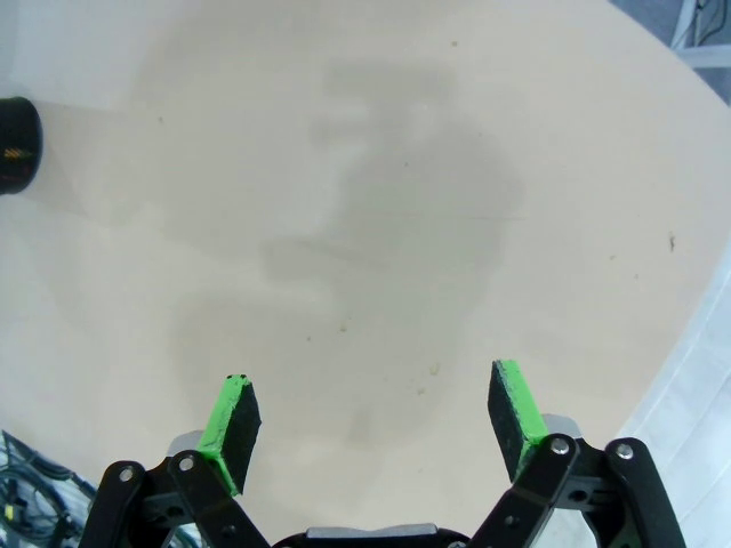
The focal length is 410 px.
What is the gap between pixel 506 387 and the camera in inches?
4.71

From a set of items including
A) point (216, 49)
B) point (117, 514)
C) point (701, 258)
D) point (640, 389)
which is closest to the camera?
point (117, 514)

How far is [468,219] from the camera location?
27.2 centimetres

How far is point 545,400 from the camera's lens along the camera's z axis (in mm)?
328

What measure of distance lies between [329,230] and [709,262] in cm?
34.5

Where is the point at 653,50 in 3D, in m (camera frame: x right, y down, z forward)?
(0.222, -0.179, 0.227)

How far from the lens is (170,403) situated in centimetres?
31.5

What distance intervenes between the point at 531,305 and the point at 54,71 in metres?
0.407

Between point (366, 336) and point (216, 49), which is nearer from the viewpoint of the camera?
point (216, 49)

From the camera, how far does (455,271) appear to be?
284 millimetres

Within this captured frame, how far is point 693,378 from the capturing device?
0.438m

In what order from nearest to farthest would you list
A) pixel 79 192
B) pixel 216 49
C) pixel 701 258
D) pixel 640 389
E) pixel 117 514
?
pixel 117 514, pixel 216 49, pixel 79 192, pixel 701 258, pixel 640 389

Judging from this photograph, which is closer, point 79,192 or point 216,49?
point 216,49

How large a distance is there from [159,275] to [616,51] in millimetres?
374

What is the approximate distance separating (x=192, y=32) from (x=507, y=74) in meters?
0.209

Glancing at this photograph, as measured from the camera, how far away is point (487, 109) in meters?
0.246

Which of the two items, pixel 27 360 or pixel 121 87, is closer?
pixel 121 87

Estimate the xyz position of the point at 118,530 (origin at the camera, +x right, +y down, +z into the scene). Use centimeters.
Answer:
(-5.3, 5.3, 6.6)

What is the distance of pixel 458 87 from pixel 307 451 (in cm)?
30.9

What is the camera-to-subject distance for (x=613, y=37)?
226mm

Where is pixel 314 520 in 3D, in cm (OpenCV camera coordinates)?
(-5.3, 24.3, 37.4)

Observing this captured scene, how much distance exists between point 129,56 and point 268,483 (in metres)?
0.375

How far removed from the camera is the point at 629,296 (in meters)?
0.297
